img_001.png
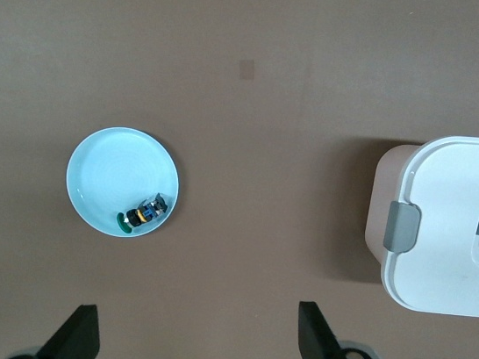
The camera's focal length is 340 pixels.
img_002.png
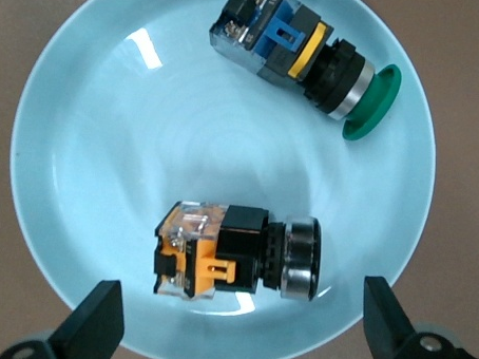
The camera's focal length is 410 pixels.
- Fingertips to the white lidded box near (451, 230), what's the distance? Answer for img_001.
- 15.3 in
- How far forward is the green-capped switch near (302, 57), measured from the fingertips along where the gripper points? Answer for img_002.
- 0.2 in
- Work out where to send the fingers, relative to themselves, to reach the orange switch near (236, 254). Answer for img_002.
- left 0.1 in, up 0.5 in, forward 0.0 in
